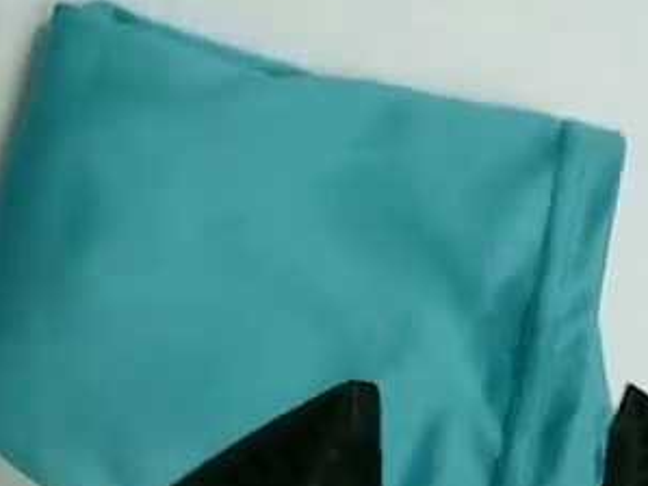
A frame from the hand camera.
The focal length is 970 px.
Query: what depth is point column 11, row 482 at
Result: About 25.7 centimetres
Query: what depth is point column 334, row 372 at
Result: About 25.8 centimetres
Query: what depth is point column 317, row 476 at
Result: About 11.4 centimetres
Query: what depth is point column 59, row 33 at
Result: About 26.9 centimetres
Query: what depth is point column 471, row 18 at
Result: About 30.8 centimetres
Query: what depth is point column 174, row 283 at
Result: About 25.6 centimetres
